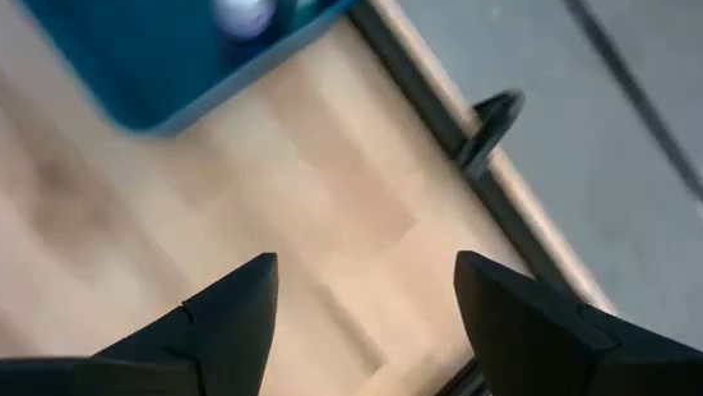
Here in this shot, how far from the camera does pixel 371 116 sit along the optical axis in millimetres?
330

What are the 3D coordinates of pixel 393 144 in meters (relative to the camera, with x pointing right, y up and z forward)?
(0.033, 0.042, 0.333)

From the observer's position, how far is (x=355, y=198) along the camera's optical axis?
323mm

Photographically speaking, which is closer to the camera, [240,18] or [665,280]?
[240,18]

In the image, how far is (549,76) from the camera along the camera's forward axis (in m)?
1.365

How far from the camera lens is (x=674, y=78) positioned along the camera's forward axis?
1491mm

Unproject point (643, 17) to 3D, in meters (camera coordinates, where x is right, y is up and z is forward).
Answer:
(1.016, 0.627, 1.475)

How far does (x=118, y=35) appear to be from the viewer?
28.7cm

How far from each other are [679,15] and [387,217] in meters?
1.771

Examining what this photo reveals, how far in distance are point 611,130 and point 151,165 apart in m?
1.525

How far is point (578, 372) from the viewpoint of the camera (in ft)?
0.204

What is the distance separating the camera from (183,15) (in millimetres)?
299

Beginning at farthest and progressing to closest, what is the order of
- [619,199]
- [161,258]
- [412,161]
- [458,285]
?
[619,199], [412,161], [161,258], [458,285]

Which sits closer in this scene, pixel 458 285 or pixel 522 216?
pixel 458 285

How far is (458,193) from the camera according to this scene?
34.4cm

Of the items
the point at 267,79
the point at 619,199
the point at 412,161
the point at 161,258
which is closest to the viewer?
the point at 161,258

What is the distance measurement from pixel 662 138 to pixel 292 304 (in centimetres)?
163.3

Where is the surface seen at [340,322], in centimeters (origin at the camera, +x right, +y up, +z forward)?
(-0.9, -9.4, 31.4)

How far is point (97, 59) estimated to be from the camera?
0.283m

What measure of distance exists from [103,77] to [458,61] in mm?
1171

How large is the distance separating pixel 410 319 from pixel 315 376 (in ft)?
0.276

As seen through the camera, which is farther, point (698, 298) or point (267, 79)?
point (698, 298)

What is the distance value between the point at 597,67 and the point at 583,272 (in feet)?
4.340
